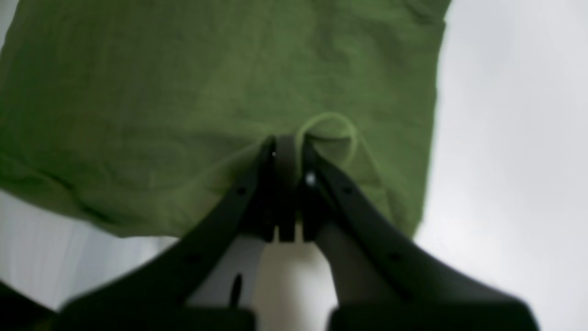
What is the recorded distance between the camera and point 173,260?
0.185ft

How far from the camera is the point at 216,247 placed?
0.06 metres

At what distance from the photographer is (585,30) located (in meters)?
0.21

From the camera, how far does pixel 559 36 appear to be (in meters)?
0.21

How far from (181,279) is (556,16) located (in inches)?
13.35

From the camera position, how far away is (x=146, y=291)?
4.8cm

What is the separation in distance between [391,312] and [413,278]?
1.6 cm

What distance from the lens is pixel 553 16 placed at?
0.708ft

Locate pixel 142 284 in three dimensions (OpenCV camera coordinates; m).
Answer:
(-0.030, 0.024, 0.050)

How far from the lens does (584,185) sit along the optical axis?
0.669 feet

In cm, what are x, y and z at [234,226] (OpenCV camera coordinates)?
(-1.6, 1.6, 6.7)

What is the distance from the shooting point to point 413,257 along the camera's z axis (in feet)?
0.19

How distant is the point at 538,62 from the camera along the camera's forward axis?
21.5 cm

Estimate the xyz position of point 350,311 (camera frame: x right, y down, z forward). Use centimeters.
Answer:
(0.9, 2.3, 4.0)
